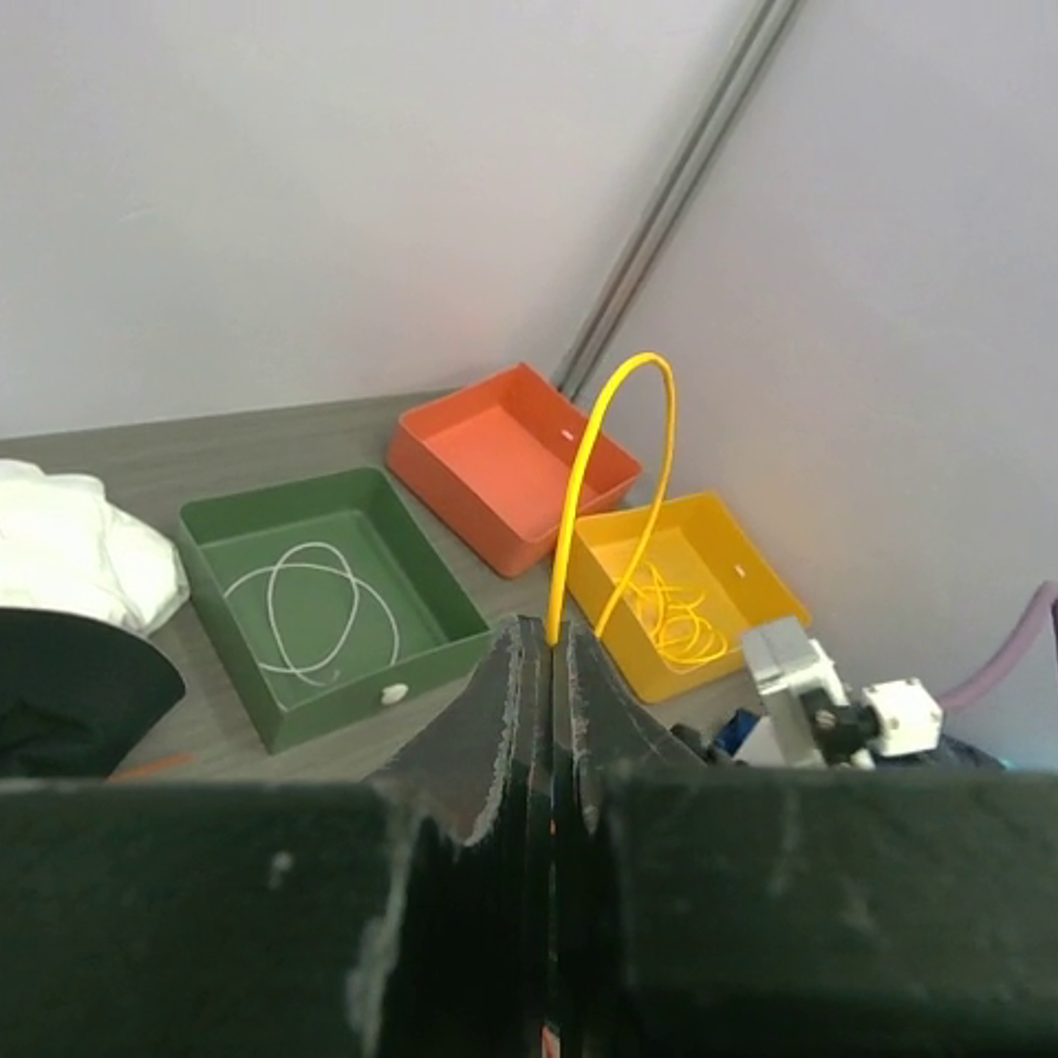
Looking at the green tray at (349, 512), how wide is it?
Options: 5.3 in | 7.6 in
7.6 in
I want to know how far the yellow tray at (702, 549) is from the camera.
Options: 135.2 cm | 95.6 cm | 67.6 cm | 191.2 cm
95.6 cm
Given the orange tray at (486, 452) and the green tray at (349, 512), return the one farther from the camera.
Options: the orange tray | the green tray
the orange tray
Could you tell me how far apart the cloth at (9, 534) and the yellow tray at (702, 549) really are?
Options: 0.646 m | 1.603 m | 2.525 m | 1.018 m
0.646 m
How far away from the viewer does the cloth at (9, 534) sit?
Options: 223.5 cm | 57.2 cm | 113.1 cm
57.2 cm
